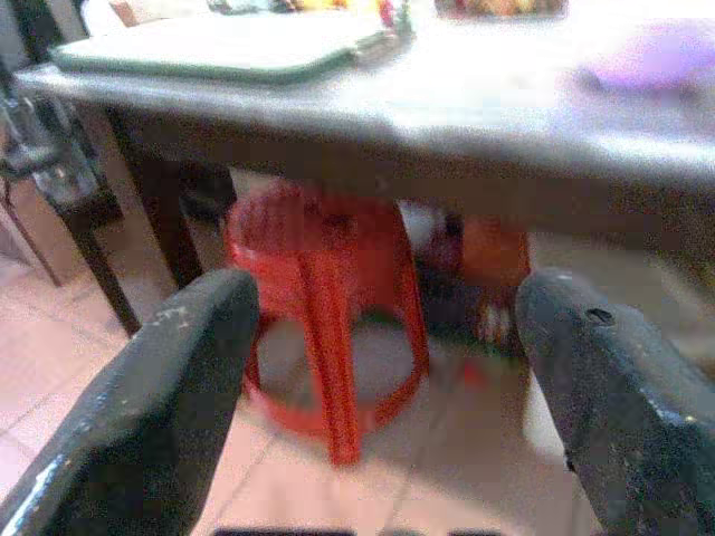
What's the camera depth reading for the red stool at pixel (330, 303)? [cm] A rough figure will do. 66 cm
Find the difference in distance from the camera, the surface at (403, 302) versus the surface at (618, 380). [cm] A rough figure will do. 75 cm
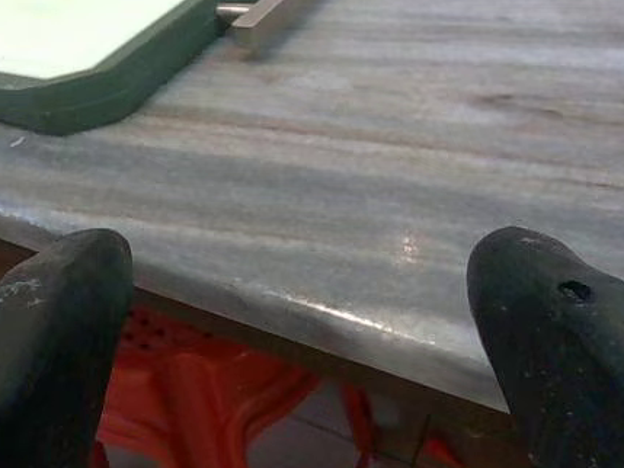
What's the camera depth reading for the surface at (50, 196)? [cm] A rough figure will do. 20 cm
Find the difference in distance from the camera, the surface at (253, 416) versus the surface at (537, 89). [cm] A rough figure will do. 25 cm
